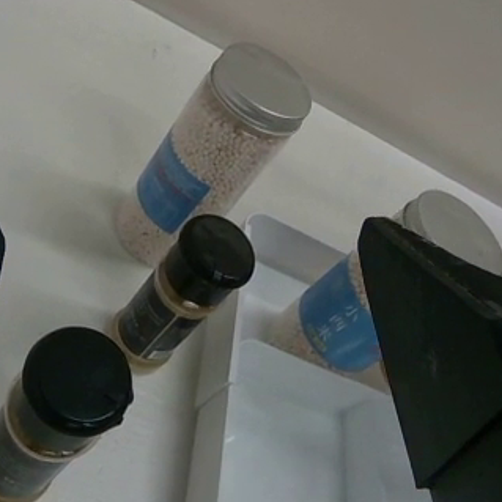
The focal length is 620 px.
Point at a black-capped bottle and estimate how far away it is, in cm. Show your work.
Pixel: (211, 258)
Edge pixels: (157, 268), (205, 316)
Size in the image = sqrt((205 - 157)**2 + (316 - 268)**2) = 68 px
Actual size ~ 3.3 cm
Distance = focal length * actual size / size in the image = 620 * 3.3 / 68 = 30.1 cm
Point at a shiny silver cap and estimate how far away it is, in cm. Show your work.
Pixel: (252, 81)
Edge pixels: (221, 56), (301, 120)
Size in the image = sqrt((301 - 221)**2 + (120 - 56)**2) = 102 px
Actual size ~ 5.4 cm
Distance = focal length * actual size / size in the image = 620 * 5.4 / 102 = 32.8 cm
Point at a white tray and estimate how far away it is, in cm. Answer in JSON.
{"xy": [298, 450], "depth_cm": 36.1}
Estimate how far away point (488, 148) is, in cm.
68.5
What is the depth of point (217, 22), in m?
0.644
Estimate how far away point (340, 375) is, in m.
0.370
